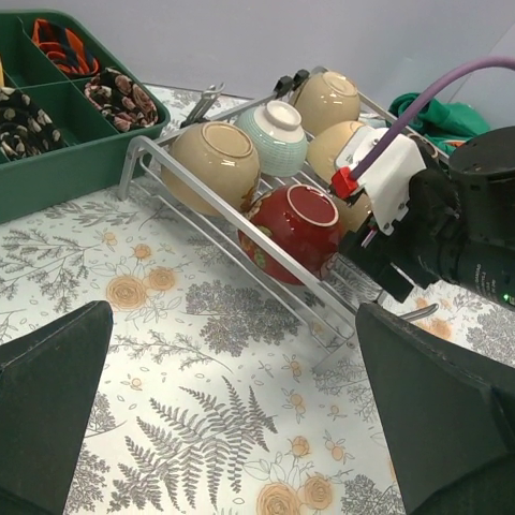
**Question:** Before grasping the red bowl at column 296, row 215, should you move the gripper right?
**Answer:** Yes.

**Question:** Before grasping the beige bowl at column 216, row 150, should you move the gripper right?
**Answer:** No.

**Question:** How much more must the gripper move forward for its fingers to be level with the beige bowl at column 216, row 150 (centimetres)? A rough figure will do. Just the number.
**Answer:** 29

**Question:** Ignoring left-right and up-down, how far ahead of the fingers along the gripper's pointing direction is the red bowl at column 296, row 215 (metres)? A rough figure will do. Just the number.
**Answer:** 0.21

